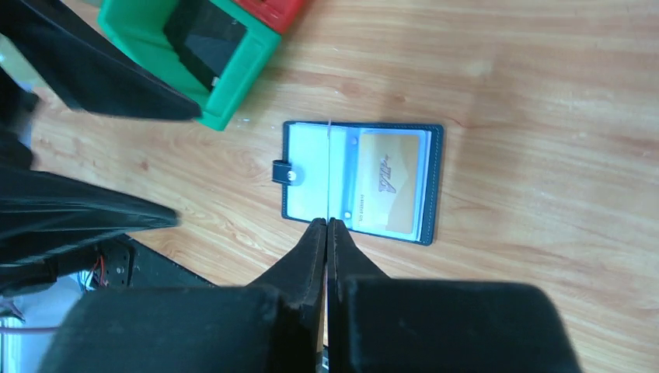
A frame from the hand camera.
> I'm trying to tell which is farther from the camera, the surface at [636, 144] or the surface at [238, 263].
the surface at [238, 263]
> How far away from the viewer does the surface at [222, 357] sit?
1.2 inches
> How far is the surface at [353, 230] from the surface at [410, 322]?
11.4 inches
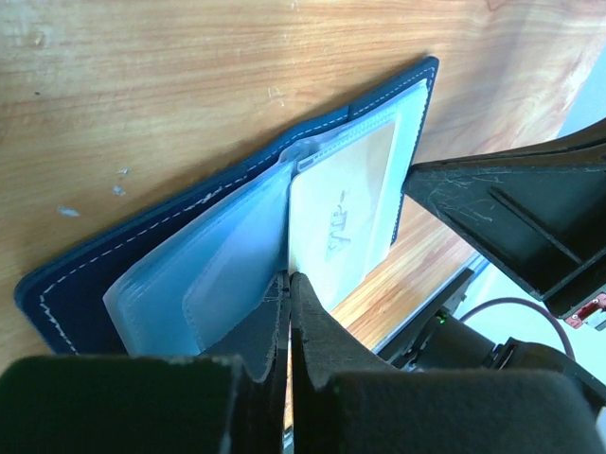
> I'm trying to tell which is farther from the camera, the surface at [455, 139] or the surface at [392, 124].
the surface at [455, 139]
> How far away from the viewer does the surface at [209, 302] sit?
4.7 inches
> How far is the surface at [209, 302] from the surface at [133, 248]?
1.2 inches
